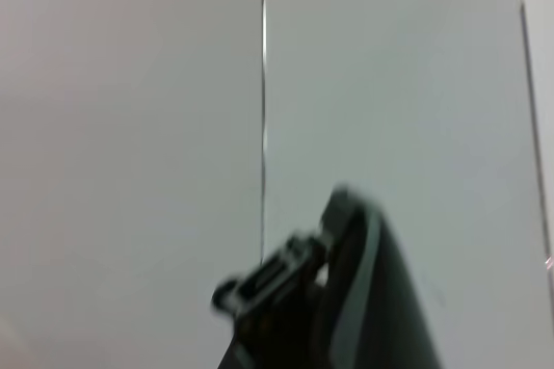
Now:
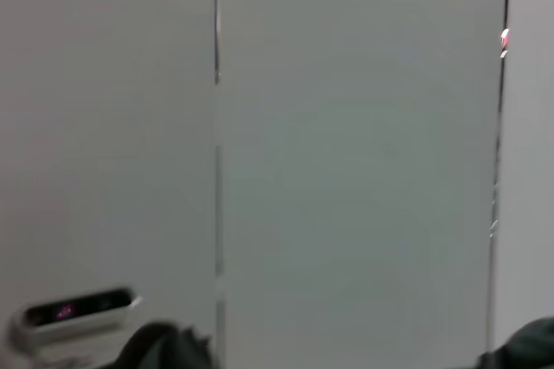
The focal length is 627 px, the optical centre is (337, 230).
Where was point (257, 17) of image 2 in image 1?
[297, 179]
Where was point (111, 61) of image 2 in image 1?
[158, 225]
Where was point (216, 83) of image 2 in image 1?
[259, 241]
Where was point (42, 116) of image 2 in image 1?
[87, 280]
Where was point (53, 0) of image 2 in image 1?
[107, 174]
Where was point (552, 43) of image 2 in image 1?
out of view
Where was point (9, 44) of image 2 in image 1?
[62, 213]
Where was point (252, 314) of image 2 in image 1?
out of view
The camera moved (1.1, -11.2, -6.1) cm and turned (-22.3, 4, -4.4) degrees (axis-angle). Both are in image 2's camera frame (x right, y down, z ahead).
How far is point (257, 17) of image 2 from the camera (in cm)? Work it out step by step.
Match in image 1: (297, 179)
Lens distortion: small
Corrected for the turn = (297, 179) rotated by (22.3, -4, 4.4) degrees = (260, -95)
Parallax in y = -95 - 17 = -112 px
Pixels from centre = -95 - 230 = -325 px
Depth = (focal length × move down - pixels from centre × move ahead) / parallax = (627 × (-11.2) - (-325) × (-6.1)) / (-112) = (-7022.4 - 1982.5) / (-112) = -9004.9 / (-112) = 80.4 cm
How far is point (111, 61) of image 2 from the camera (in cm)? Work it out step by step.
Match in image 1: (158, 225)
Lens distortion: small
Corrected for the turn = (158, 225) rotated by (22.3, -4, 4.4) degrees = (102, -54)
Parallax in y = -54 - 61 = -115 px
Pixels from centre = -54 - 230 = -284 px
Depth = (focal length × move down - pixels from centre × move ahead) / parallax = (627 × (-11.2) - (-284) × (-6.1)) / (-115) = (-7022.4 - 1732.4) / (-115) = -8754.8 / (-115) = 76.1 cm
